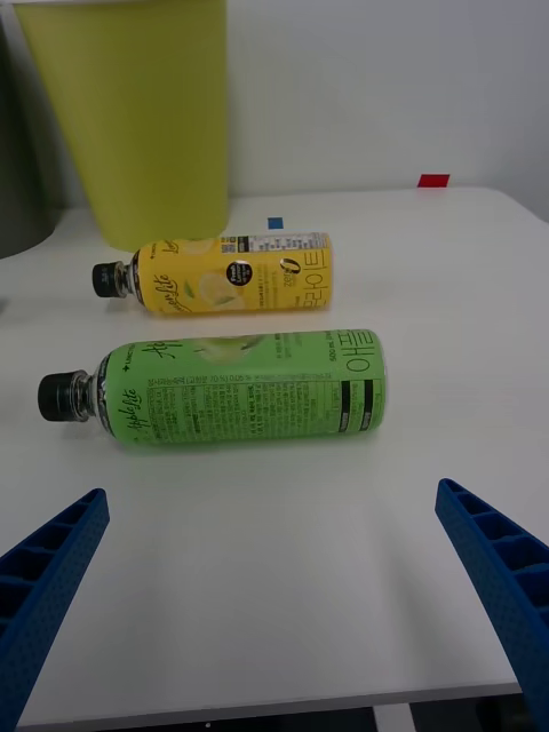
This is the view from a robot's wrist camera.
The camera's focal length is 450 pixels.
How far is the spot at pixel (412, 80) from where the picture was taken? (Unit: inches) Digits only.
22.4
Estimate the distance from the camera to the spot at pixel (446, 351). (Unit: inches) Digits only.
13.9
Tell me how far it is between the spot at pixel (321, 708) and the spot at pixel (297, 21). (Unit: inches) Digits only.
25.5
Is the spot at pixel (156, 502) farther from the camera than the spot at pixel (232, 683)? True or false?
True
